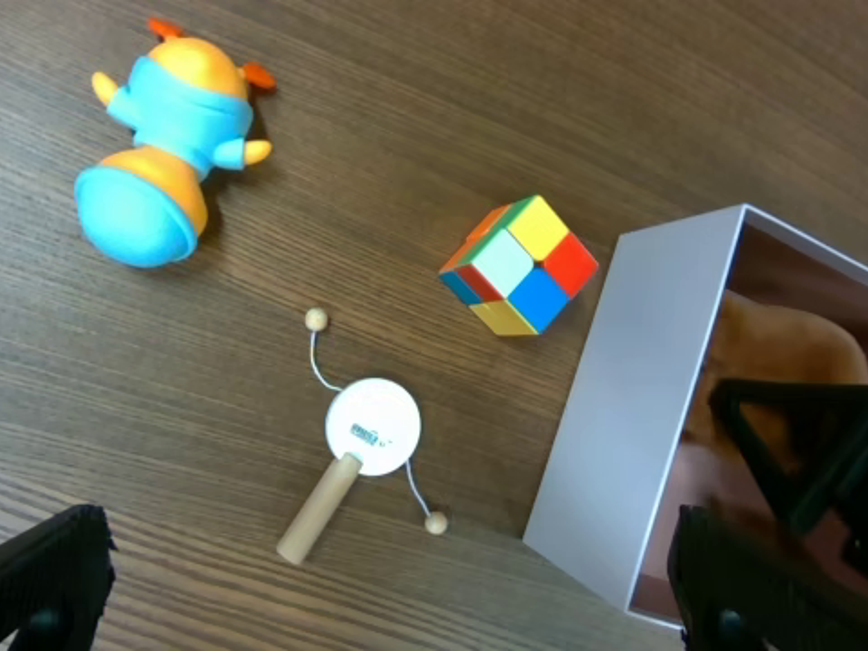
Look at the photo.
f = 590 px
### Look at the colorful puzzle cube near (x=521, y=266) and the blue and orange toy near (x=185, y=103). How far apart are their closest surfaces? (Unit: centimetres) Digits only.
10.0

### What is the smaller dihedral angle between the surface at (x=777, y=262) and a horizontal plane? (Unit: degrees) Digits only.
82

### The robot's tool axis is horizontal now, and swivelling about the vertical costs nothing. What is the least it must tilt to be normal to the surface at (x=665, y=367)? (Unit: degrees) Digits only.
4

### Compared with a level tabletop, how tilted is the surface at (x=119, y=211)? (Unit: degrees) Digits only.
24

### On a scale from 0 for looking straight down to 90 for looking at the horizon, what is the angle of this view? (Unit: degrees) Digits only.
19

